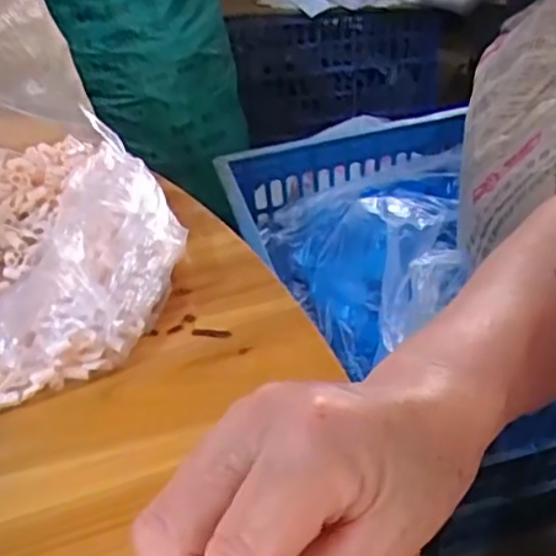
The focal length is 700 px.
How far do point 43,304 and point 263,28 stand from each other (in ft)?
5.732

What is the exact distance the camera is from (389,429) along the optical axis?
0.179 m

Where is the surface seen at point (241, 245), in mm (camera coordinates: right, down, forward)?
(-22, -18, 443)

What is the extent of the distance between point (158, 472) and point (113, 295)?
0.345ft

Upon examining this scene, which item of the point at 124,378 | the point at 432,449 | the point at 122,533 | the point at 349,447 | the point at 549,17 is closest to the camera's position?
the point at 349,447

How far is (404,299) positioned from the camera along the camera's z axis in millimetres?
973

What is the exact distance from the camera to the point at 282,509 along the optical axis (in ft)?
0.526

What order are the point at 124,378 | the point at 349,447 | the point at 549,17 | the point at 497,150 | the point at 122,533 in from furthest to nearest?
the point at 549,17 → the point at 497,150 → the point at 124,378 → the point at 122,533 → the point at 349,447

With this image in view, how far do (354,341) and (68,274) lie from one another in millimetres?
666

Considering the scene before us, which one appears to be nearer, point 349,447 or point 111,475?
point 349,447

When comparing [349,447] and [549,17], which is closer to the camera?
[349,447]

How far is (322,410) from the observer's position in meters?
0.171

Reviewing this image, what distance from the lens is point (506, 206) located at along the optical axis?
35.42 inches

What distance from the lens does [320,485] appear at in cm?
16.3

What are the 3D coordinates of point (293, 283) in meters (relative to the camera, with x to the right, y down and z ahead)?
(0.026, 0.014, 1.145)

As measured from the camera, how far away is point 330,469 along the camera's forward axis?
165 mm

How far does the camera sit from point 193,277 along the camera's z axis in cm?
42.8

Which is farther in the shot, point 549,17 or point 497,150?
point 549,17

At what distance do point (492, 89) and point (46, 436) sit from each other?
3.323 ft

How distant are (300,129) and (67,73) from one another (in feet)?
3.937

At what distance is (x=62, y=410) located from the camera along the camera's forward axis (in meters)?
0.352

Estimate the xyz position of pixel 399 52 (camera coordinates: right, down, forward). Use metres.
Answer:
(0.341, -0.615, 2.029)
